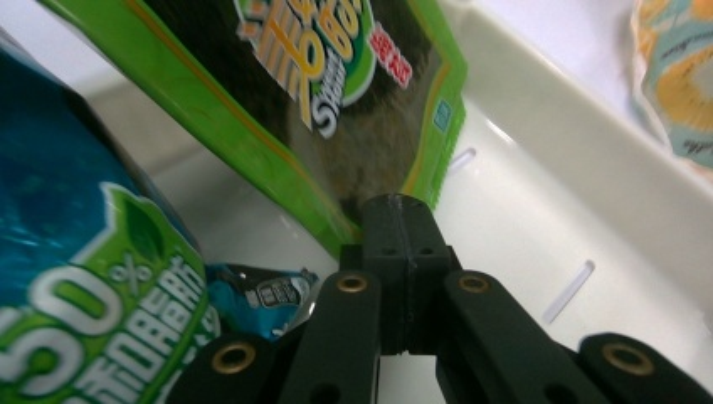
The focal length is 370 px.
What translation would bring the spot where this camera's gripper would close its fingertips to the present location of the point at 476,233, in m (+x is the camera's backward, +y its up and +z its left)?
(-0.026, -0.004, -0.036)

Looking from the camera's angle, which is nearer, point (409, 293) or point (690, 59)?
point (409, 293)

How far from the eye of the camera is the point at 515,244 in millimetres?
140

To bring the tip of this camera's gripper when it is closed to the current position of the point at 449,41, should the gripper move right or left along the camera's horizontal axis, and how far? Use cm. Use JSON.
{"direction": "right", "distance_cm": 2.7}

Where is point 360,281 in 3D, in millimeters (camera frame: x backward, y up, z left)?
(-69, -15, -1)

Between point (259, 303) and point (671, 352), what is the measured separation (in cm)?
14.4

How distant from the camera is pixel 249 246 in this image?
0.412ft

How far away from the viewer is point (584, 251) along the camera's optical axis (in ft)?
0.469

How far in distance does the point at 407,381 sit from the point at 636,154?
0.111 metres

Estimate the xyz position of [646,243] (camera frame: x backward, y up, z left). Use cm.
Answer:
(-13.9, -1.6, -11.1)

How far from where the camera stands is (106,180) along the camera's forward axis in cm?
6.4

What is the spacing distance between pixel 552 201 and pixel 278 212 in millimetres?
112

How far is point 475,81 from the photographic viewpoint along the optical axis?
0.531ft

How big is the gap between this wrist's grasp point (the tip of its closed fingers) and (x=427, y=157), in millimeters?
31

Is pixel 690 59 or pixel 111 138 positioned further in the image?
pixel 690 59

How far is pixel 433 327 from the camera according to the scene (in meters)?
0.075

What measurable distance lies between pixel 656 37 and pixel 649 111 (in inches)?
1.71

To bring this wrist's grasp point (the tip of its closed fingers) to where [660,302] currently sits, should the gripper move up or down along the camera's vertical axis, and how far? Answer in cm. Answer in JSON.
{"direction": "down", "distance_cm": 3.0}

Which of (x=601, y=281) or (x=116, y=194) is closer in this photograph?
(x=116, y=194)

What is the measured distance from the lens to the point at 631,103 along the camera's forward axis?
0.195 meters

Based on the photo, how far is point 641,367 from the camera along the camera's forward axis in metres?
0.052

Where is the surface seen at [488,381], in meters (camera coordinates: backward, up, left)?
(-0.052, -0.026, -0.019)

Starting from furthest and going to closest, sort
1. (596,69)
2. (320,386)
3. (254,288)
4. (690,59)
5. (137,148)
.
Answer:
(596,69), (690,59), (137,148), (254,288), (320,386)

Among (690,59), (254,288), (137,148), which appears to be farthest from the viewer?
(690,59)

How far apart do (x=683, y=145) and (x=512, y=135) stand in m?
0.086

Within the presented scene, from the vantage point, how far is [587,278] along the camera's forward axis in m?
0.138

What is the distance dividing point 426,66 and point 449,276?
9.1 centimetres
